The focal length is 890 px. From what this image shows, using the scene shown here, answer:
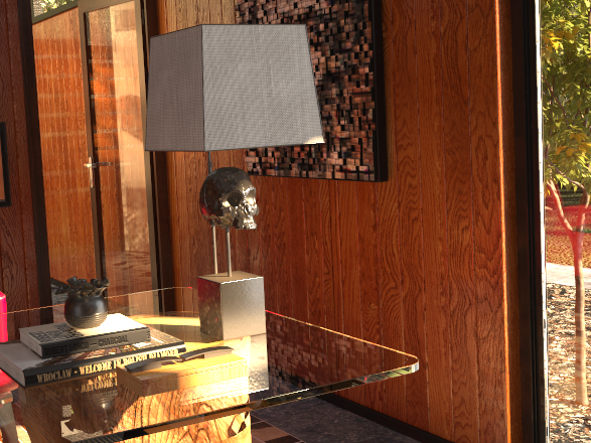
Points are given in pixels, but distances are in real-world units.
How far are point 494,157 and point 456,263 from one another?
15.3 inches

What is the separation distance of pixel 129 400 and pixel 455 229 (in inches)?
61.0

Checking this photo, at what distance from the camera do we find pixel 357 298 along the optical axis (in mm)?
3439

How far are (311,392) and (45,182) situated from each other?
5.18 meters

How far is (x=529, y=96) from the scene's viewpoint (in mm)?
2744

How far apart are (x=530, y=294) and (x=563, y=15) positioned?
2.74ft

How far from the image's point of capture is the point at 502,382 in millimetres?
2863

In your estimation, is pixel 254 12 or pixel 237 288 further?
pixel 254 12

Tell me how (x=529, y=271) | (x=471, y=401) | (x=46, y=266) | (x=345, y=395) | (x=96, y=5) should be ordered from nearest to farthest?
(x=529, y=271), (x=471, y=401), (x=345, y=395), (x=46, y=266), (x=96, y=5)

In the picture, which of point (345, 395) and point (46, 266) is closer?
point (345, 395)

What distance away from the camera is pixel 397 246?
3.21 meters

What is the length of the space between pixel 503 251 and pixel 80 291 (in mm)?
1401

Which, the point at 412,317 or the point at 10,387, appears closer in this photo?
the point at 10,387

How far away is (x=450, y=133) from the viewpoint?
2.93m

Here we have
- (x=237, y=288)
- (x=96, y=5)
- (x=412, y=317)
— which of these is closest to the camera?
(x=237, y=288)

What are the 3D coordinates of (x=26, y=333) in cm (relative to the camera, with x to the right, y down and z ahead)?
(-60, 25, 197)

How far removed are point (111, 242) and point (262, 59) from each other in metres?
3.36

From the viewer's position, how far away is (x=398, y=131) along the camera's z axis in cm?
314

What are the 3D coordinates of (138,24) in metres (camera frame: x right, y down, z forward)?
(-0.84, -1.05, 4.69)

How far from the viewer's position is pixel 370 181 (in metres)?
3.22

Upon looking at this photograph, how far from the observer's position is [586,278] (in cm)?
266

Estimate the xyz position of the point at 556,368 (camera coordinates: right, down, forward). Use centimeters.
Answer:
(78, 44, 279)

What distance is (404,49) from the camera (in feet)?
10.1
